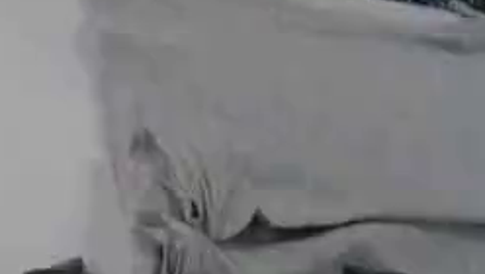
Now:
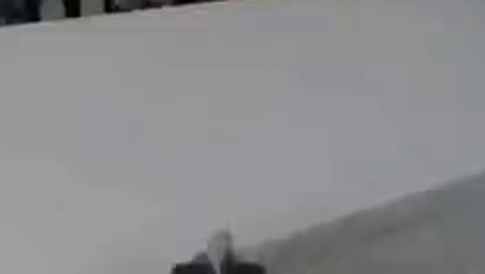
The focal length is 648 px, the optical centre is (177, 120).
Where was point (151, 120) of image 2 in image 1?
out of view
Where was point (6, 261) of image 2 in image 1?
out of view
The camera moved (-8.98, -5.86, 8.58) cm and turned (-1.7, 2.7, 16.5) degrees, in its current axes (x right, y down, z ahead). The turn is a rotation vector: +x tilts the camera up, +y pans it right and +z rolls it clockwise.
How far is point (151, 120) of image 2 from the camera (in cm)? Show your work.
Match in image 1: out of view, so can't triangulate
Depth by eye ≈ 28.5 cm
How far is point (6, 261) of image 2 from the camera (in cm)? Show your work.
Match in image 1: out of view, so can't triangulate
Depth by eye ≈ 21.9 cm
